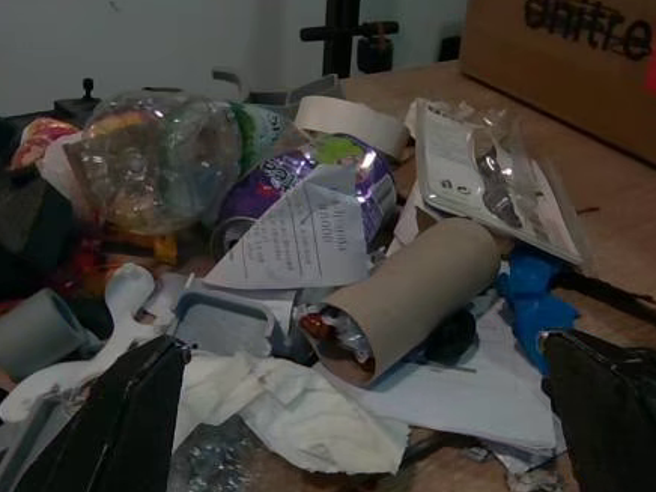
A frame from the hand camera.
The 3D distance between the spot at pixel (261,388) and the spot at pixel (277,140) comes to 14.8 cm.
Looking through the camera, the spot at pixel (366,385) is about 23.8 cm away.
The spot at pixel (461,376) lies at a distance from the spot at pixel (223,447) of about 10.4 cm.
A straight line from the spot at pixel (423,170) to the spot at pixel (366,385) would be 14.8 cm long.
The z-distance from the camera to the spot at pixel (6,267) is 24.9 cm.
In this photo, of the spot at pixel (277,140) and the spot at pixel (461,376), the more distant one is the spot at pixel (277,140).
